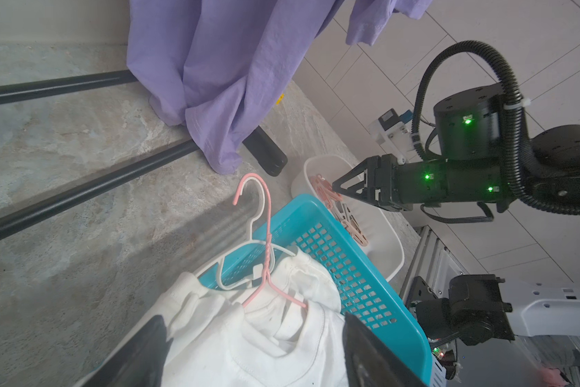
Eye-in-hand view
left or right from the fingertips to the white garment at (273, 343) - right
the teal basket at (305, 225) lateral side vs the fingertips - right
Image up/down needed from the tool axis for the white garment at (273, 343) - down
the white garment at (273, 343) along-axis offset from the fingertips - 2.9 inches
